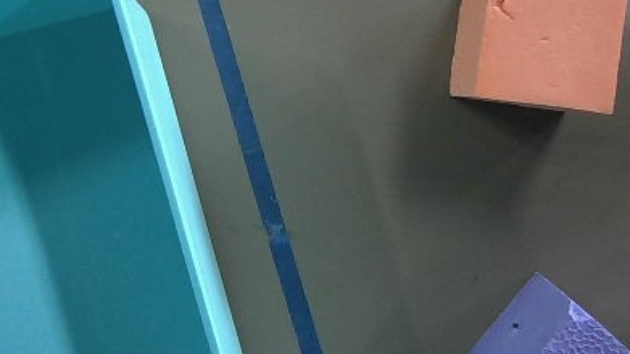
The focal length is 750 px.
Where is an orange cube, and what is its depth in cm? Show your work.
Location: (540, 29)
Opposite edges: (457, 24), (620, 46)
Size in pixels = √((620 - 457)² + (46 - 24)²) = 164 px
Real size ≈ 7.7 cm
Distance from the camera = focal length · real size / size in pixels = 750 · 7.7 / 164 = 35.2 cm
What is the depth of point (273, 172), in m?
0.366
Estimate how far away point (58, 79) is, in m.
0.353
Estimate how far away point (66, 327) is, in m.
0.352
